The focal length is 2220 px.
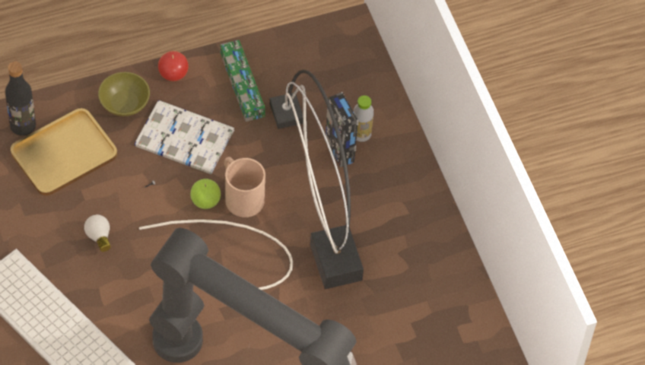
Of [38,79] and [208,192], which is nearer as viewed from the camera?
[208,192]

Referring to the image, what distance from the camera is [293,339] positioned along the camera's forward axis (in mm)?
4430

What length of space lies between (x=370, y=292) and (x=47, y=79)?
1408 mm

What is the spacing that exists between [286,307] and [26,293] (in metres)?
0.690

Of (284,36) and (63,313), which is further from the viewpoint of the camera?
(284,36)

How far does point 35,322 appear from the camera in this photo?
4.796 m

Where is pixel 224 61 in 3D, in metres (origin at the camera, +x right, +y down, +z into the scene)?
(-0.229, -0.282, 5.181)

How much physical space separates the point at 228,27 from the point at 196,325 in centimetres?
142.1

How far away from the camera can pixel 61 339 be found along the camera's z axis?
15.672ft

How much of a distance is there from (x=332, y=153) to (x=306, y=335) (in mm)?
752

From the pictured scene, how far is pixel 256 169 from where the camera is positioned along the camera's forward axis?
16.245ft

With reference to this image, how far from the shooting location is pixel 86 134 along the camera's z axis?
5076 millimetres

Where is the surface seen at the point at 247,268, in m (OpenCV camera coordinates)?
(-0.166, 0.190, 4.908)

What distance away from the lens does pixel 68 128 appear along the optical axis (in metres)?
5.083

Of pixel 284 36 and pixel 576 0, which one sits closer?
pixel 284 36

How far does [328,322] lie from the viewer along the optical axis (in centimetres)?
444.5

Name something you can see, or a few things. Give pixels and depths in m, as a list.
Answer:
- box (344, 128): 4.923 m
- tray (63, 151): 5.048 m

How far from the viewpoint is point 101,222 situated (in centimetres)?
489.5
